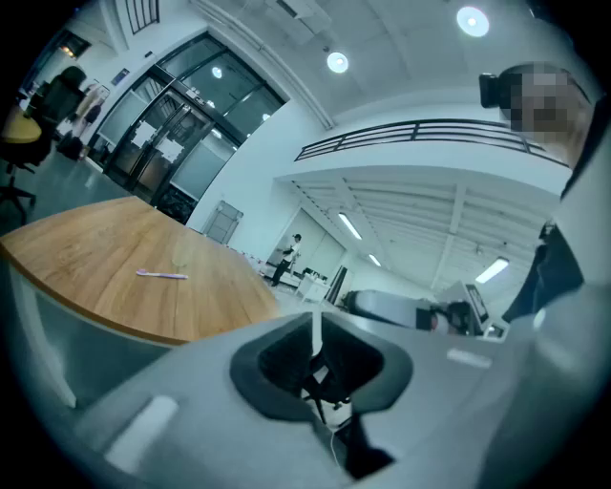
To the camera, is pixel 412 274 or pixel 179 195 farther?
pixel 412 274

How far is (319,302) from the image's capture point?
456.0cm

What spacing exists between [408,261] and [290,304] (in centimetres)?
348.4

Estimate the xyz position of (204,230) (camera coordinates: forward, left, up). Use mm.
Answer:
(2572, 2124, 259)

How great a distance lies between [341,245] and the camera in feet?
19.229

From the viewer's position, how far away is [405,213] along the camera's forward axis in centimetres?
211.3

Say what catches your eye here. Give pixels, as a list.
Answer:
- thin toothbrush (164, 275)

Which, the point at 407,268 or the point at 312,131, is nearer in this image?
the point at 312,131

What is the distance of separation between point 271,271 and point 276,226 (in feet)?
4.314

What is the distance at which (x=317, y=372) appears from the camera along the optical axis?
0.916 meters

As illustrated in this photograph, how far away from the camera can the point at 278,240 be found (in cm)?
383.8

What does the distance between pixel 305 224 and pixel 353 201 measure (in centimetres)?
211.0

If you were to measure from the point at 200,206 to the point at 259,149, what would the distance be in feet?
5.951

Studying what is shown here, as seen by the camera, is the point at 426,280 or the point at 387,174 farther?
the point at 426,280

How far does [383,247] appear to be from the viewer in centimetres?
397.8

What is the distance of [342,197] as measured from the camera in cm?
251.0

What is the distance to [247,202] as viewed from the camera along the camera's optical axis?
3.079 m

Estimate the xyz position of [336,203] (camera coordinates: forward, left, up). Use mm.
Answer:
(3344, -661, 943)
